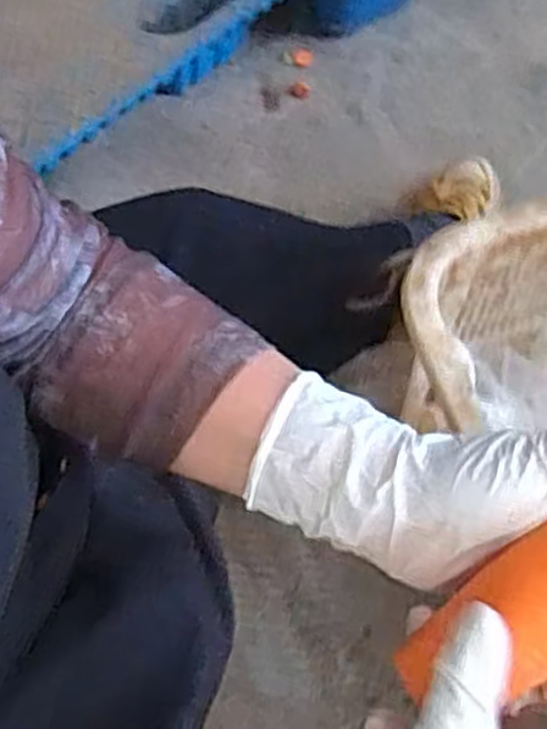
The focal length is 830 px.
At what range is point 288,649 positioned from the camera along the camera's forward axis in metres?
0.839

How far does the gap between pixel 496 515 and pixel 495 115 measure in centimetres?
92.2

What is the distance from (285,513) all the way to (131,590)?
0.147 metres

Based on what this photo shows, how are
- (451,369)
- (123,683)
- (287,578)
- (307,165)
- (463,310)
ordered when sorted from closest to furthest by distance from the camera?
1. (123,683)
2. (451,369)
3. (463,310)
4. (287,578)
5. (307,165)

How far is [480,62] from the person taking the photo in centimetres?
116.1

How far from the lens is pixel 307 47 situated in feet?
3.772

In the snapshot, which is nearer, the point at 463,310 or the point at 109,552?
the point at 109,552

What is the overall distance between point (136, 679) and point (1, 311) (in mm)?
223

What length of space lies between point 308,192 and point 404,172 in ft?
0.434

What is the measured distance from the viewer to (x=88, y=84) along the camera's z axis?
95.5 cm

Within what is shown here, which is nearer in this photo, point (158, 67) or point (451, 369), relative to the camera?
point (451, 369)

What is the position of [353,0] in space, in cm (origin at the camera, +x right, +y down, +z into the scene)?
(10.7, -48.8, 105.9)

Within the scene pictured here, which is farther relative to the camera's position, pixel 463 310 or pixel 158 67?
pixel 158 67

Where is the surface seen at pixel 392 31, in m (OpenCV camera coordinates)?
(0.176, -0.492, 1.171)

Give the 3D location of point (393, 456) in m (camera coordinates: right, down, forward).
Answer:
(0.049, 0.036, 0.345)

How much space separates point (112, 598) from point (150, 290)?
188 mm

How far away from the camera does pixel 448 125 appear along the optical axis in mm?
1115

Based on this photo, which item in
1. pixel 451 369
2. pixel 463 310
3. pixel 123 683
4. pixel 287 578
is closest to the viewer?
pixel 123 683

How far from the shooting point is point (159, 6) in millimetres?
1043

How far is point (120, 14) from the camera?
1.025 metres

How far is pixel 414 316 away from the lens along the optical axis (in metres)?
0.602

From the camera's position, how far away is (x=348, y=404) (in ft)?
1.207

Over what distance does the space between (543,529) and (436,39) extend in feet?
3.342
